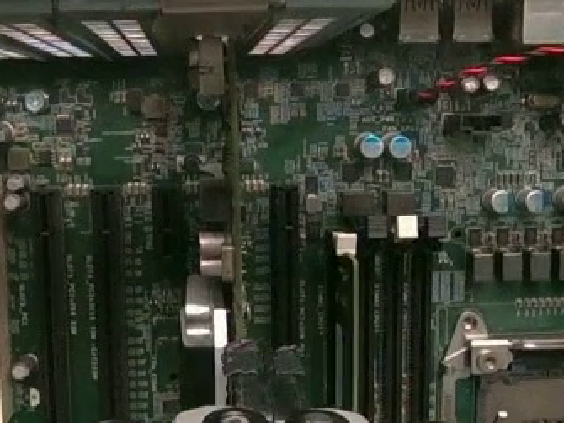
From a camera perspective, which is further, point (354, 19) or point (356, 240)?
point (356, 240)

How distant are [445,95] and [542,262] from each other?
0.224 ft

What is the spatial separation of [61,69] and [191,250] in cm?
7.6

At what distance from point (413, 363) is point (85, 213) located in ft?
0.42

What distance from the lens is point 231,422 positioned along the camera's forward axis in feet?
0.36

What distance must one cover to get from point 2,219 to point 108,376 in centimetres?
6.6

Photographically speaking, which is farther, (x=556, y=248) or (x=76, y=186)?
(x=556, y=248)

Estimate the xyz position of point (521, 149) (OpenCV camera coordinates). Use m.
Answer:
(0.084, -0.022, 0.242)

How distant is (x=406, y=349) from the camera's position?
245 millimetres

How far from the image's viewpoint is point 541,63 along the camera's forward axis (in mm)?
233

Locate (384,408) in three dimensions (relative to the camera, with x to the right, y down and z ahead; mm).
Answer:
(36, 70, 247)

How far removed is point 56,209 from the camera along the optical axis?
21.8cm

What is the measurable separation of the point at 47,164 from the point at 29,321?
0.06m

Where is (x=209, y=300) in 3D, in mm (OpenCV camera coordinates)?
(-20, 24, 178)

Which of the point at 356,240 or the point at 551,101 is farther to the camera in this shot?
the point at 551,101

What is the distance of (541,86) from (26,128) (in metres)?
0.18

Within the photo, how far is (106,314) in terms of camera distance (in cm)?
23.0

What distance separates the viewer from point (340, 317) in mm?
226

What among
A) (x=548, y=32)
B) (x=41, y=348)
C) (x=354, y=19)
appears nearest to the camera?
(x=354, y=19)

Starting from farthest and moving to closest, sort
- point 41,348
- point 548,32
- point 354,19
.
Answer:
1. point 41,348
2. point 548,32
3. point 354,19

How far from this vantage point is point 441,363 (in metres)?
0.25

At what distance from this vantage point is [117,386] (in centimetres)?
23.1

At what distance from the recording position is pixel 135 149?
0.22m
